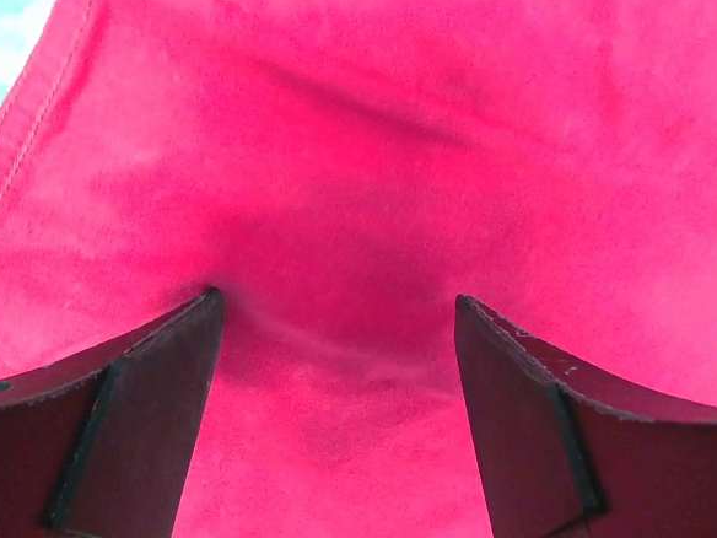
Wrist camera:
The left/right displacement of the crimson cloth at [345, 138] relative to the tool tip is 0.003 m right.
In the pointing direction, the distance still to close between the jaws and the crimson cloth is 0.031 m.
